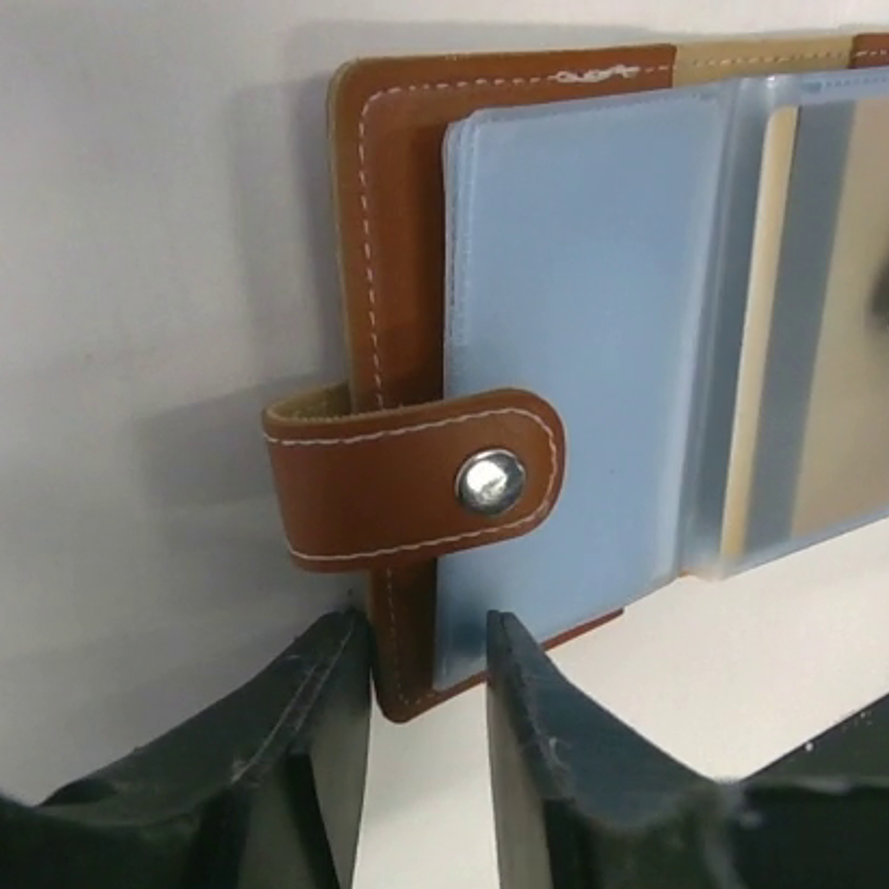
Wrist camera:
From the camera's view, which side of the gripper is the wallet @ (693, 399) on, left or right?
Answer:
Right
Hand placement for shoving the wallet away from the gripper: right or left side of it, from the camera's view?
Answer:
Left
